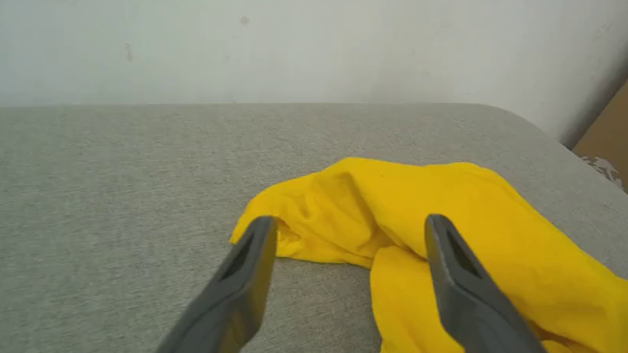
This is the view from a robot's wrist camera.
Which is farther out, the spot at (534, 290) or the spot at (6, 132)? The spot at (6, 132).
Which is farther out, the spot at (76, 119) or the spot at (280, 77)? The spot at (280, 77).
Which is farther out, the spot at (540, 195) or the spot at (59, 230)? The spot at (540, 195).
Need depth of the spot at (372, 256) from the camera. Measure in cm. 23.9 centimetres.
